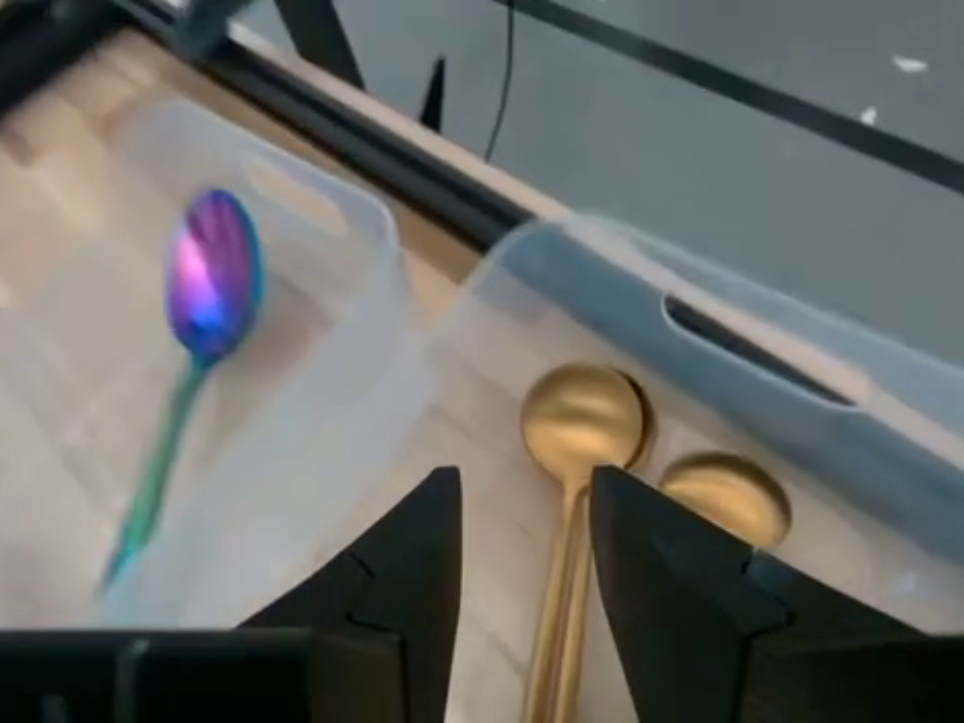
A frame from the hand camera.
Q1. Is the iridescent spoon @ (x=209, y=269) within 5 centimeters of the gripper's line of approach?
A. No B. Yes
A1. A

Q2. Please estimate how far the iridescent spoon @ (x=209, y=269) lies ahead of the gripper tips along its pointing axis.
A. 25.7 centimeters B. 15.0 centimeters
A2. B

